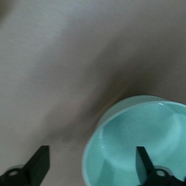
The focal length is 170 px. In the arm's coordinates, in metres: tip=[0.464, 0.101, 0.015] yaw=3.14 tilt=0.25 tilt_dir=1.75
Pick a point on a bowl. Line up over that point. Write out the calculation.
Bowl: pixel (151, 145)
Spot straight below the gripper: (93, 145)
Gap right in the picture ≈ 0.067 m
Gap up in the picture ≈ -0.018 m
Picture right, in the arm's axes = (cos(yaw), sin(yaw)) = (cos(3.14), sin(3.14)) = (-1.000, 0.002)
Picture up, in the arm's axes = (-sin(yaw), cos(yaw)) = (-0.002, -1.000)
Move = gap right · picture right + gap up · picture up = 0.067 · (-1.000, 0.002) + (-0.018) · (-0.002, -1.000) = (-0.067, 0.018) m
Goal = tip + move = (0.464, 0.101) + (-0.067, 0.018) = (0.397, 0.119) m
Distance to move = √((-0.067)² + 0.018²) = 0.069 m
Lined up before the move (within 0.02 m)? 0.069 ≥ 0.02, so no
